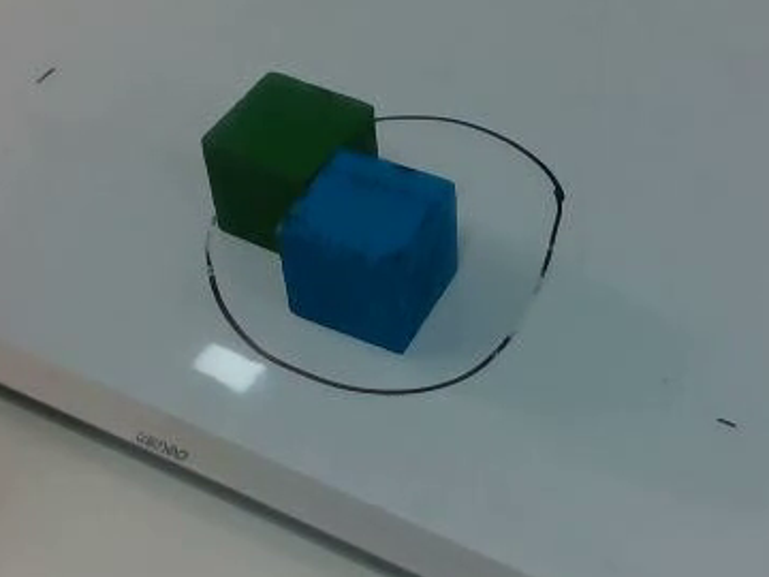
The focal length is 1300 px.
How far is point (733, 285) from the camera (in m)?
0.514
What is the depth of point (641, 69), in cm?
60.2
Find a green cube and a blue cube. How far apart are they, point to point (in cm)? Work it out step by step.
Green cube: at (265, 150), depth ≈ 49.9 cm
Blue cube: at (370, 236), depth ≈ 46.3 cm
Gap in the image plane ≈ 5.5 cm
Depth gap = 49.9 - 46.3 = 3.6 cm
Straight-line distance = √(gap in the image plane² + depth gap²) = √(5.5² + 3.6²) = 6.6 cm
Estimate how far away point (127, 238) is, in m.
0.547
